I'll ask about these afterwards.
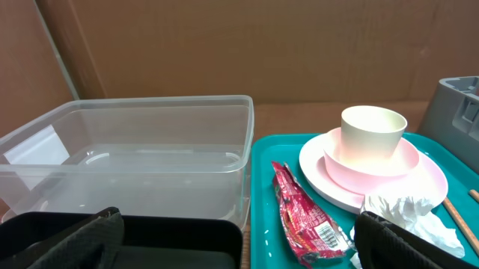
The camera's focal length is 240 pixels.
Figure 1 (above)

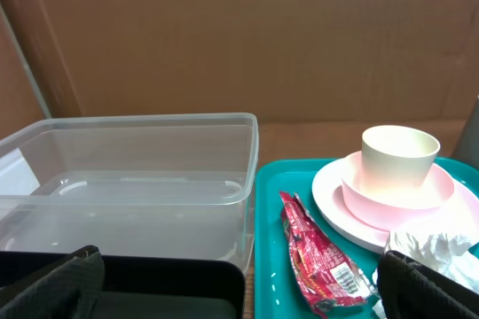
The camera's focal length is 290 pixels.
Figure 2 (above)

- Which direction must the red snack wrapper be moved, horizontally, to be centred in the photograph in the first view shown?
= left
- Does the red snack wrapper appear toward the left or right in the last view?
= right
